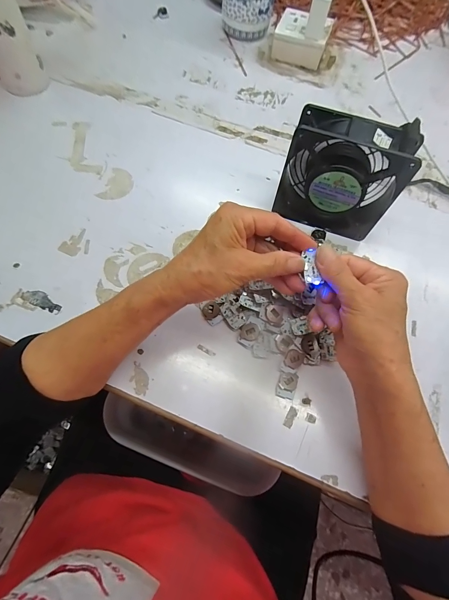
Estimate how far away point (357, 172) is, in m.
0.31
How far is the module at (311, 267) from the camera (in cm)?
25.3
